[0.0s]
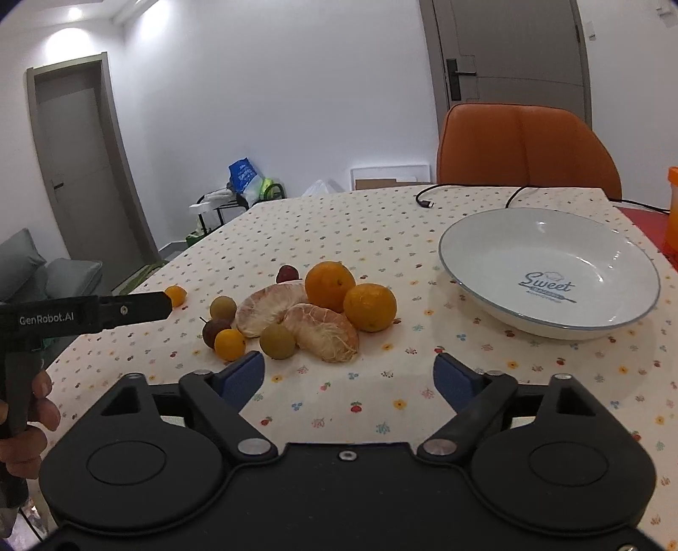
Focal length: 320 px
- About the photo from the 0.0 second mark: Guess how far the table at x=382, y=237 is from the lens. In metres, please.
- 0.390 m.
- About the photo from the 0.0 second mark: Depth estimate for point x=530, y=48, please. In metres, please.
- 1.089 m.
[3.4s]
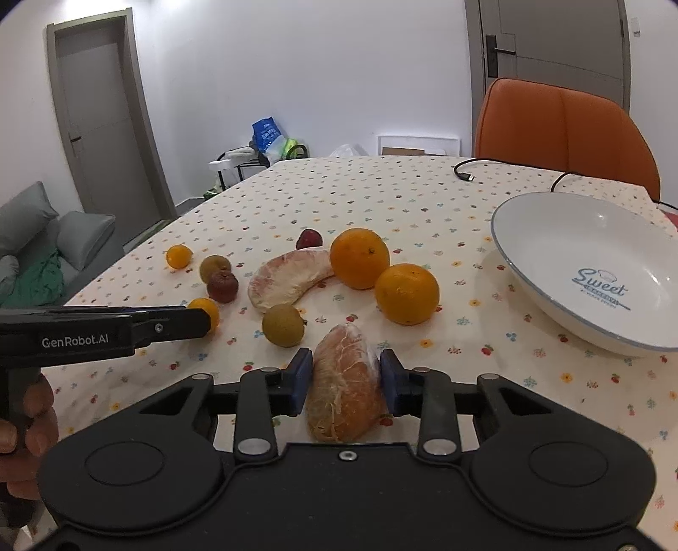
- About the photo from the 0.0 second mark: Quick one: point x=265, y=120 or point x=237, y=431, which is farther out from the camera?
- Point x=265, y=120.
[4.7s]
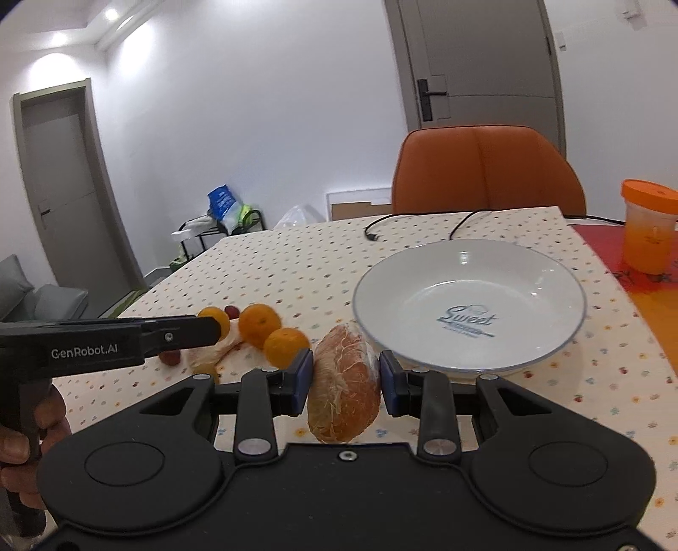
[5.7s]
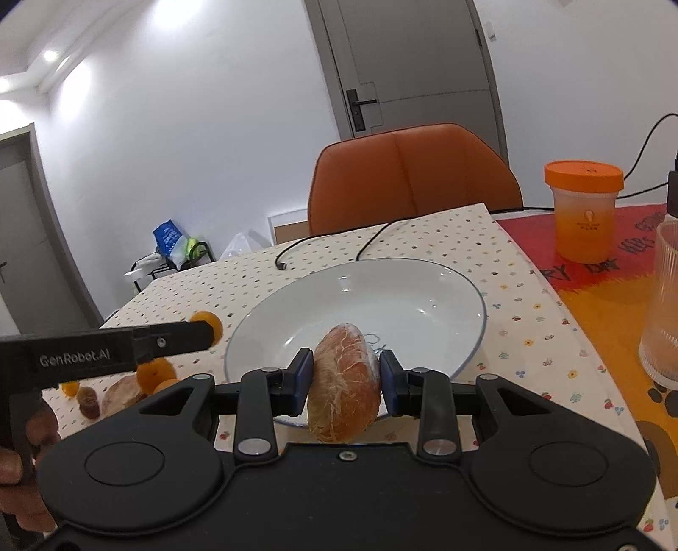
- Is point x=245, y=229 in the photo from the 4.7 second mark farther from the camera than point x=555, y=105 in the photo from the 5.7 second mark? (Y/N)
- Y.
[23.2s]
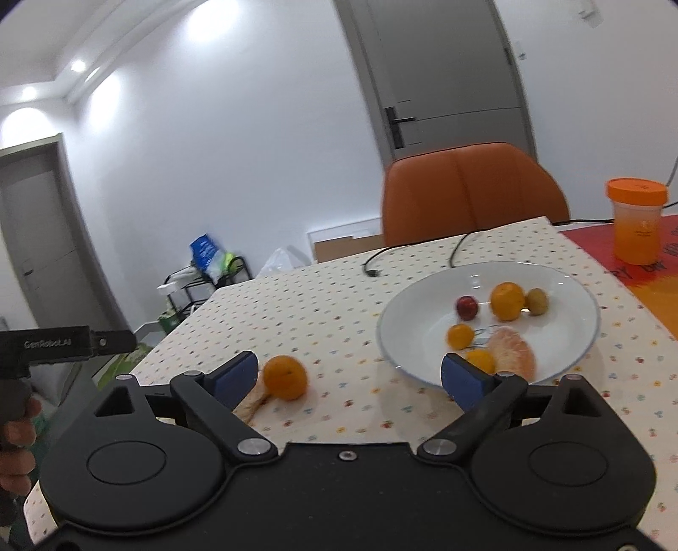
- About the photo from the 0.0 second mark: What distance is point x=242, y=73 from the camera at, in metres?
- 1.637 m.
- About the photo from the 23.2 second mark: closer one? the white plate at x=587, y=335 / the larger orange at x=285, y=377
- The white plate.
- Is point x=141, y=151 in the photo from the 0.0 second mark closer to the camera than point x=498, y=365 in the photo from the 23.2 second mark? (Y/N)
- N.
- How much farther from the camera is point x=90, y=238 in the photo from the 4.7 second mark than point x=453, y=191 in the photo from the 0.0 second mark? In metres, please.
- 1.507 m.
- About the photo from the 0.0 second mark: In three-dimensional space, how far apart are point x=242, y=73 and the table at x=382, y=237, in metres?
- 1.928 m.
